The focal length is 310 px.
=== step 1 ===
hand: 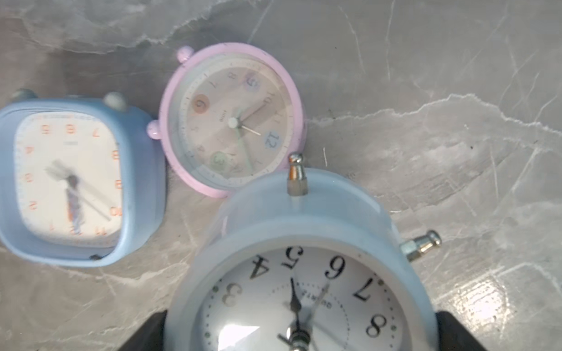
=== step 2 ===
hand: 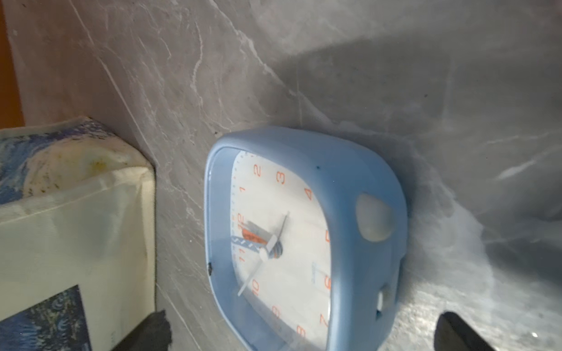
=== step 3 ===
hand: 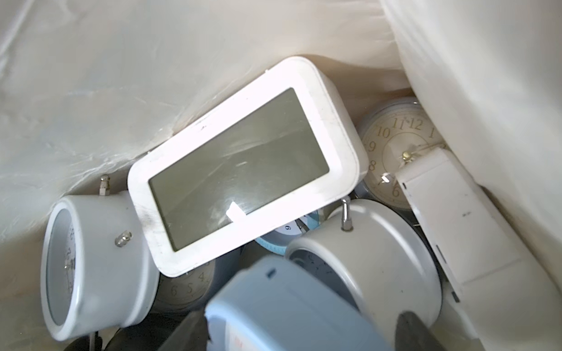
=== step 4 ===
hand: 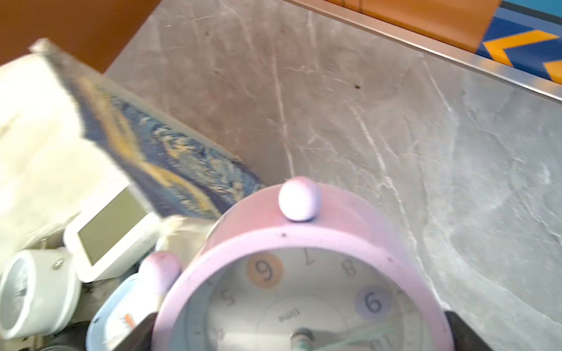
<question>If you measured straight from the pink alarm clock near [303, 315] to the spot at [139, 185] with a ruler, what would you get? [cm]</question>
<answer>11 centimeters</answer>
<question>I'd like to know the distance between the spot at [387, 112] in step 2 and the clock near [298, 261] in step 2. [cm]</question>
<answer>7 centimeters</answer>
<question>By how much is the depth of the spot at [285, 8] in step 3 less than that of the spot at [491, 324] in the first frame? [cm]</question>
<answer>9 centimeters</answer>
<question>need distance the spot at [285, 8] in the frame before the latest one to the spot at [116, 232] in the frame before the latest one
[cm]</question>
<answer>16 centimeters</answer>
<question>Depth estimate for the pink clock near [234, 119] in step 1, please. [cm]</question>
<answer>18 centimeters</answer>
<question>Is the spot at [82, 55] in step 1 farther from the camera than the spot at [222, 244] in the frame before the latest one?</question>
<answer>yes</answer>
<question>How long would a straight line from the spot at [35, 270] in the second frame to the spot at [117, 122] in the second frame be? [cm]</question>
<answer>14 centimeters</answer>
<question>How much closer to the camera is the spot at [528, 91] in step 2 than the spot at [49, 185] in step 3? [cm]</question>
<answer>10 centimeters</answer>
